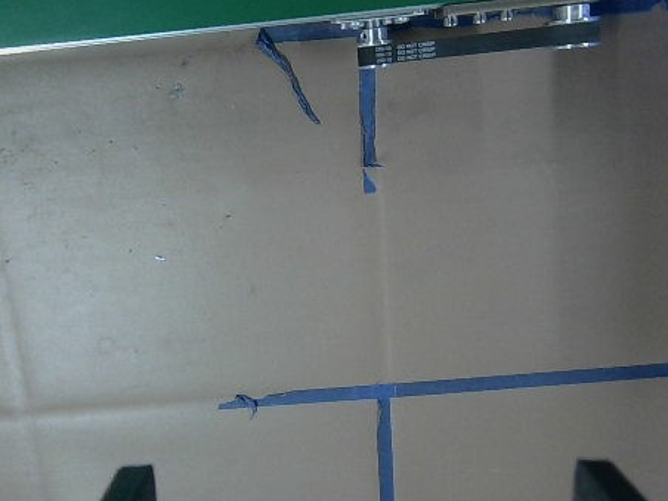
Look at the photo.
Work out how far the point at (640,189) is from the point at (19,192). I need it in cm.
That's roughly 39.7cm.
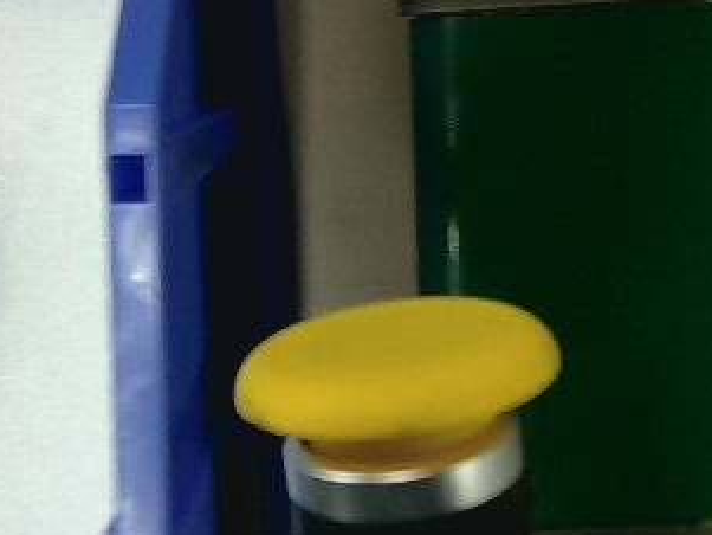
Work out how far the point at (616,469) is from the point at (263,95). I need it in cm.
That's roughly 16.5cm.
